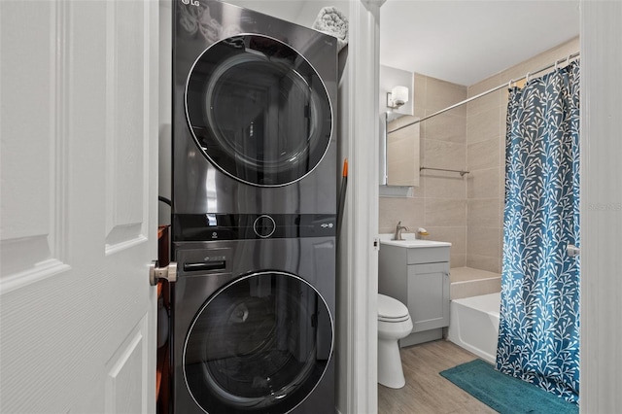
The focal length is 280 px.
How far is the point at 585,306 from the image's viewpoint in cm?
59

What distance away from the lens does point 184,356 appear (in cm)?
101

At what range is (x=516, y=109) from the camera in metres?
2.05

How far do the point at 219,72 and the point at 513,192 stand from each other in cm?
211

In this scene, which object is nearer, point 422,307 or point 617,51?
point 617,51

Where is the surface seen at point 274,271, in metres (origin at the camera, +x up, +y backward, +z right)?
(-0.26, -1.14, -0.15)

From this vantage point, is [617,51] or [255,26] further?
[255,26]

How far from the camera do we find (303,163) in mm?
1187

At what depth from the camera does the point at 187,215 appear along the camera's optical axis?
3.34ft

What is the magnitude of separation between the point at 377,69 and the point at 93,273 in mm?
1307

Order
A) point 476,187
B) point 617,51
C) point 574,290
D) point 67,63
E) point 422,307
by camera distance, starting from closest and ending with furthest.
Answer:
point 67,63, point 617,51, point 574,290, point 422,307, point 476,187

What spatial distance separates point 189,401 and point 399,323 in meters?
1.26

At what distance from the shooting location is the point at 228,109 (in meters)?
1.09

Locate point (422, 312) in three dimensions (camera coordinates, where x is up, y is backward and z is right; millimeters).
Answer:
(-884, -2328, 933)

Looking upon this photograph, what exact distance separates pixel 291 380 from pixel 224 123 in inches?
42.9

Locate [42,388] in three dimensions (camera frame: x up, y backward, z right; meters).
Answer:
(-0.15, -0.23, -0.22)

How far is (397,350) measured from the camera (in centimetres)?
184

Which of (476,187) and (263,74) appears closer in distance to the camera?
(263,74)

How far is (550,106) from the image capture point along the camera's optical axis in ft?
5.99

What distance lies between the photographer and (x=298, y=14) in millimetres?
1866

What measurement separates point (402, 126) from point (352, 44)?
1.75m

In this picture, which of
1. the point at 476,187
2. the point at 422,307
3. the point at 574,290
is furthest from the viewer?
the point at 476,187

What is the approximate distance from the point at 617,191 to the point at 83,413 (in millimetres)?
925
